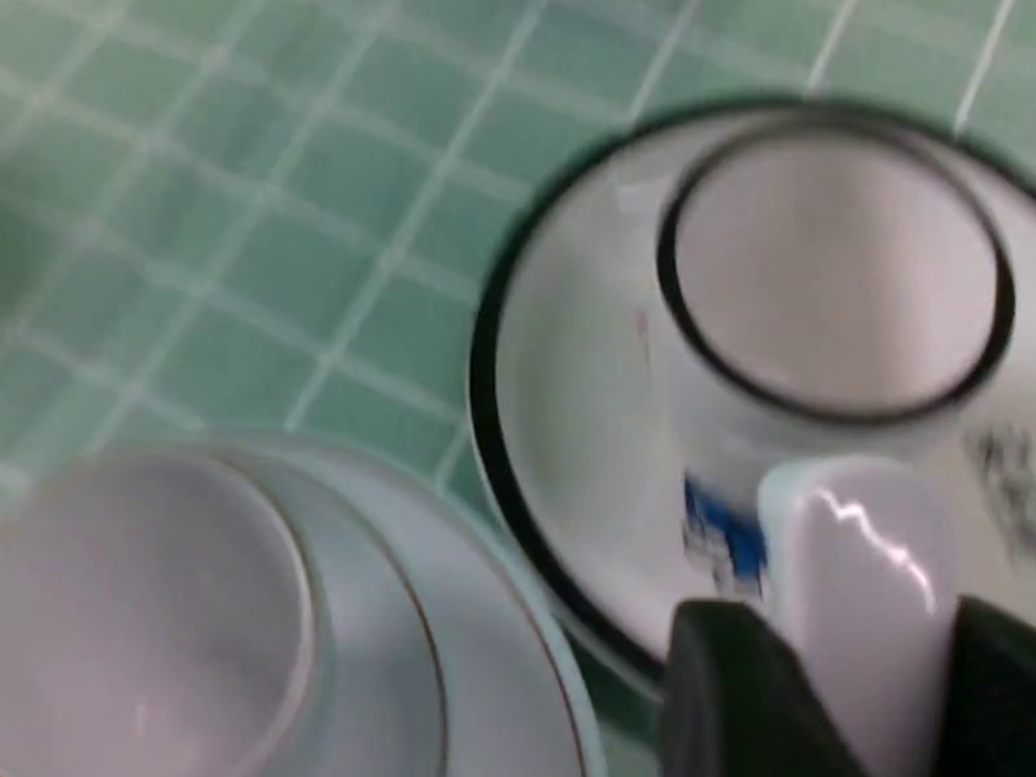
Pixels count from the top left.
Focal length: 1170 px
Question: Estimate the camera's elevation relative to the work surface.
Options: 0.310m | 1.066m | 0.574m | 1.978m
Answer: 0.310m

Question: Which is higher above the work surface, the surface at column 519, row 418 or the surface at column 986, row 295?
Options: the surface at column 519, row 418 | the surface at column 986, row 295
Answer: the surface at column 986, row 295

